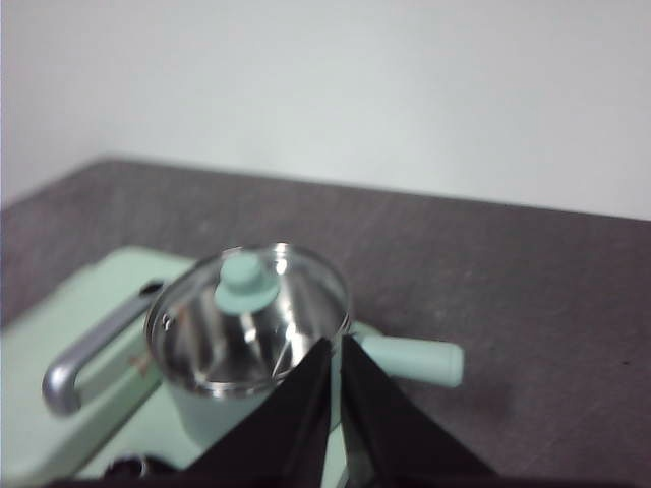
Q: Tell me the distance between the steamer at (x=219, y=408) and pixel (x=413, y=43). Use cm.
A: approx 58 centimeters
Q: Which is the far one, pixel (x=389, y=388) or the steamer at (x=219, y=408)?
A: The steamer at (x=219, y=408) lies farther out.
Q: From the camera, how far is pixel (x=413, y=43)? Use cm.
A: Depth: 67 centimeters.
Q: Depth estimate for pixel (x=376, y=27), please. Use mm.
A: I'd estimate 683 millimeters.
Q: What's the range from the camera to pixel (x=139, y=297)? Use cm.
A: About 41 centimeters from the camera.
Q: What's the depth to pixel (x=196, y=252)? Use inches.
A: The camera is 27 inches from pixel (x=196, y=252).
